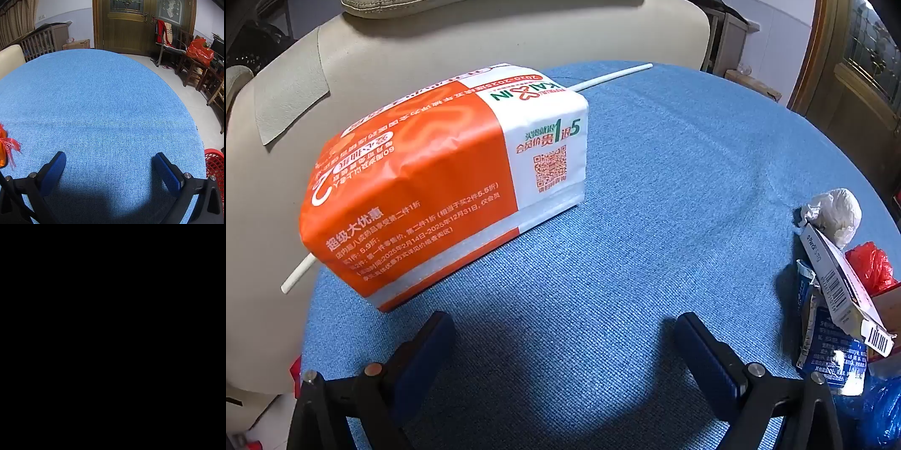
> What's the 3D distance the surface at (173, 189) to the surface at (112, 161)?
6.9 cm
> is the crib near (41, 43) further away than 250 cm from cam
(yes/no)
no
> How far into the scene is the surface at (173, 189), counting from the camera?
5.5 cm
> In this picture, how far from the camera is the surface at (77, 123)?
13.7 cm
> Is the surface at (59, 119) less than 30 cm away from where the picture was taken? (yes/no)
yes
